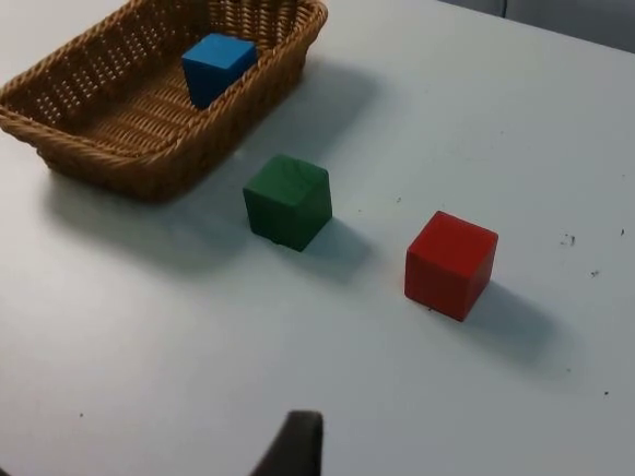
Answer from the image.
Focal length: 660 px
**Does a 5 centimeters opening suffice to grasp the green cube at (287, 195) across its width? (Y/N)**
N

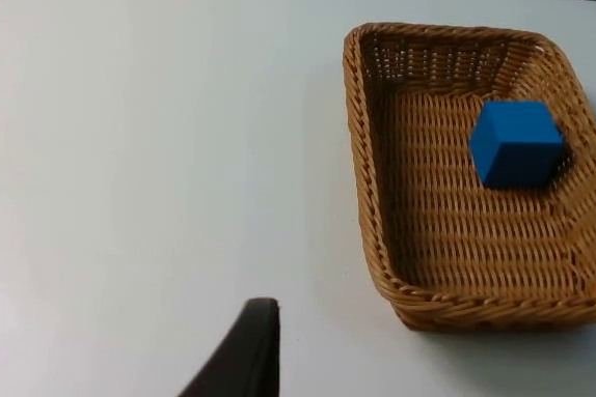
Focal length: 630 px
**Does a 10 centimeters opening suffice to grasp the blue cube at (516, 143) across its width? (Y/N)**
Y

